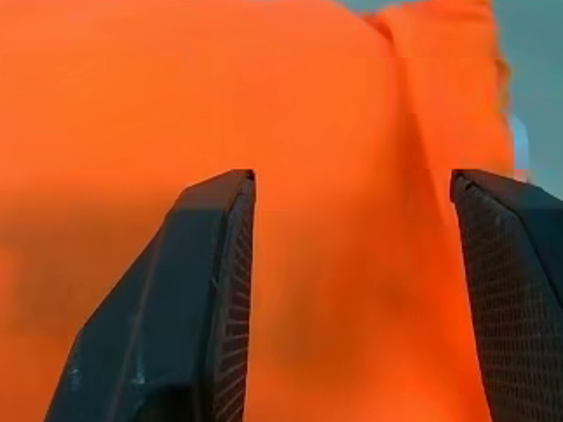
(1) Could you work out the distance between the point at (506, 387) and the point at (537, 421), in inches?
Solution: 0.3 inches
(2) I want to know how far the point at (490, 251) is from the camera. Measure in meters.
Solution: 0.087 meters
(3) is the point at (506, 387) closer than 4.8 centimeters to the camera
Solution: no
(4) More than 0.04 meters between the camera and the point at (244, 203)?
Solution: yes
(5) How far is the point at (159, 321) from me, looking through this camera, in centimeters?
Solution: 6.9 centimeters
